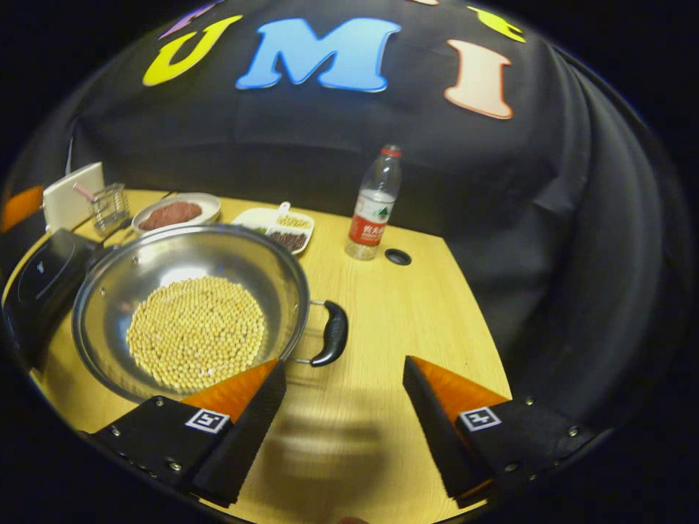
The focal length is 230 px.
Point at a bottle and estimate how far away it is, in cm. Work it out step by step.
Pixel: (380, 184)
Edge pixels: (358, 195), (392, 208)
Apparent size = sqrt((392 - 358)^2 + (208 - 195)^2) = 36 px
True size: about 5.7 cm
Distance = focal length * true size / apparent size = 230 * 5.7 / 36 = 36.4 cm
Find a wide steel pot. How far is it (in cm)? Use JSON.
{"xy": [212, 249], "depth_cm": 27.5}
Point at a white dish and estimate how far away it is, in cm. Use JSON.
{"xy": [209, 202], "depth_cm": 46.4}
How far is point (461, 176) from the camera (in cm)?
43.7
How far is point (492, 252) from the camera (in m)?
0.53
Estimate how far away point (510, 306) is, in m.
0.55
